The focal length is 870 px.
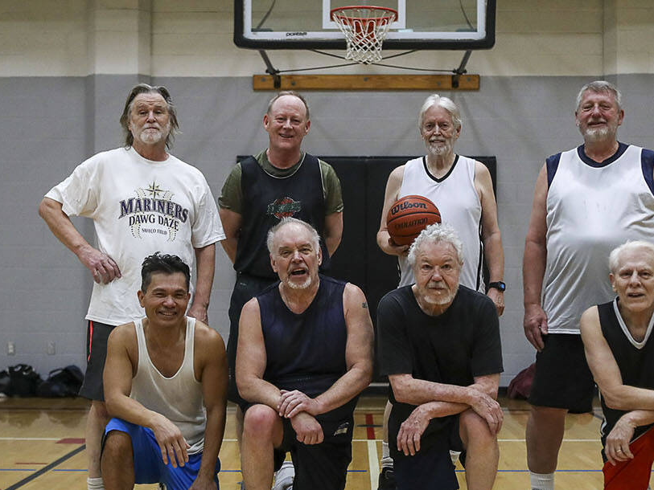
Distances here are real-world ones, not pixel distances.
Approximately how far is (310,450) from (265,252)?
0.92 metres

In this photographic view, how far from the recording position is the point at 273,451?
3190 millimetres

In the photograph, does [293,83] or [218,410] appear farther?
[293,83]

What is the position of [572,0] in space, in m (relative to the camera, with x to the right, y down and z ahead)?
(2.35, -2.35, 8.24)

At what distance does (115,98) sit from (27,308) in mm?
2185

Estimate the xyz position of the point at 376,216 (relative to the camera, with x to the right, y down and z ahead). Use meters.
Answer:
(0.46, -0.27, 8.14)

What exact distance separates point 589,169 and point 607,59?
513cm

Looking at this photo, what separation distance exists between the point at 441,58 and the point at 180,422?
5755 mm

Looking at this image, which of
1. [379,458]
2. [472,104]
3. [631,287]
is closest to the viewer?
[631,287]

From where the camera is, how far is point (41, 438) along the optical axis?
234 inches

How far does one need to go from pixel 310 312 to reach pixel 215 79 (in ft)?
18.2

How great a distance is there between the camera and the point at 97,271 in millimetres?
3422

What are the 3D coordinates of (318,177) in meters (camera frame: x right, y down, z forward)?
(-0.03, -0.29, 3.78)

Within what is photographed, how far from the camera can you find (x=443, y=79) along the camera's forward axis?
8.19 meters

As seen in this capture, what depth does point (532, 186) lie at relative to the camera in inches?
322

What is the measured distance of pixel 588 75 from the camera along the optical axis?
821cm

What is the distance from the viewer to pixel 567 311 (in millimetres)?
3438

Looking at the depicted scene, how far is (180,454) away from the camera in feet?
9.96

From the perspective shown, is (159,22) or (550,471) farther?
(159,22)

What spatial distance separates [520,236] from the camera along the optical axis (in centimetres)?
817

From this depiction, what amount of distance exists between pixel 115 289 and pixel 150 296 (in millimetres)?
430

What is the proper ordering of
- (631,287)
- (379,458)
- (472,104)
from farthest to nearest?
1. (472,104)
2. (379,458)
3. (631,287)
